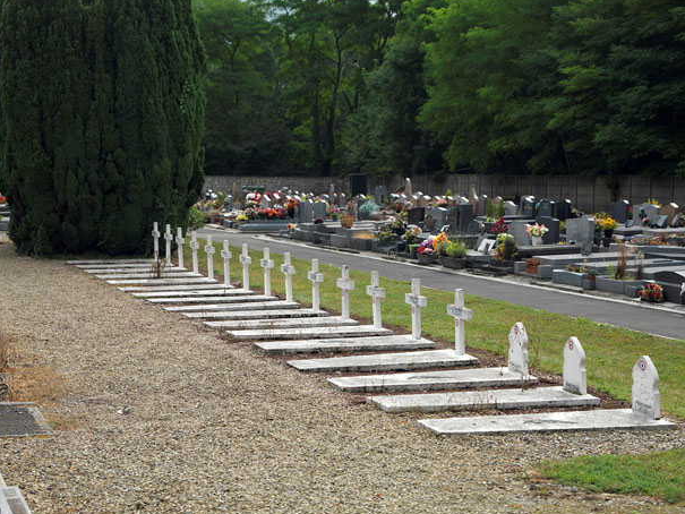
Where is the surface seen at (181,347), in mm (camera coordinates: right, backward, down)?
(-2068, -12262, 1159)

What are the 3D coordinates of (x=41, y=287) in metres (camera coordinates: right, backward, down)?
(-5.85, -18.60, 0.59)

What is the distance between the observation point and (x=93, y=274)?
2115 centimetres

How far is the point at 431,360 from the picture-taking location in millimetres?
11024

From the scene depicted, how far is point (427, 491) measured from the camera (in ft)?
20.9

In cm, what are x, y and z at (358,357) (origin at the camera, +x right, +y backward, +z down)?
(19, -1139, 120)

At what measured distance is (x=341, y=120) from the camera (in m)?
78.8

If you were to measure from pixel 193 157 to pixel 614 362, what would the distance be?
1653 cm

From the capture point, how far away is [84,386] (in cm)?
984

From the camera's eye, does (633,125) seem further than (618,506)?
Yes

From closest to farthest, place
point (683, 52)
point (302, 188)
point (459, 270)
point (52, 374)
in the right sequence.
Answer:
point (52, 374)
point (459, 270)
point (683, 52)
point (302, 188)

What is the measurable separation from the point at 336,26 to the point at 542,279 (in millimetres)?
54028

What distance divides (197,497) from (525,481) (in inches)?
89.9

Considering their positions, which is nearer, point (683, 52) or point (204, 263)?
point (204, 263)

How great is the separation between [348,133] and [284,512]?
65605 mm

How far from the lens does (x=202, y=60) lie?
26.6 m

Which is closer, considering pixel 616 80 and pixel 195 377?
pixel 195 377

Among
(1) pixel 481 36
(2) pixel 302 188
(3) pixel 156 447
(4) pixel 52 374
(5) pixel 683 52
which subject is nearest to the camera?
(3) pixel 156 447

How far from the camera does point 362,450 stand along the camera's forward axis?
7489 mm

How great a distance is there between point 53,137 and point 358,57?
5514cm

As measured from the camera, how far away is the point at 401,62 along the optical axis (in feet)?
193

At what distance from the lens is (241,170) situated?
73994mm

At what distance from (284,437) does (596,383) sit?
13.0ft
